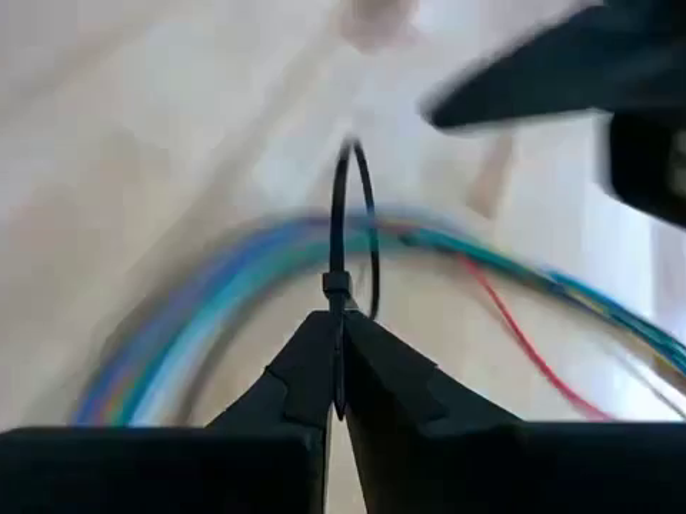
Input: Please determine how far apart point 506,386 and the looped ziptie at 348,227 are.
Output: 3.7 inches
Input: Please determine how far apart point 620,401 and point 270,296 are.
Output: 6.2 inches
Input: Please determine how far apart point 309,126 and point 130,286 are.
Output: 4.8 inches
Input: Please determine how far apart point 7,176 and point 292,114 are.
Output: 5.2 inches
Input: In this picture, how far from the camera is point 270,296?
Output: 7.3 inches
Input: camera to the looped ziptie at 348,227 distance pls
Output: 8.3 inches
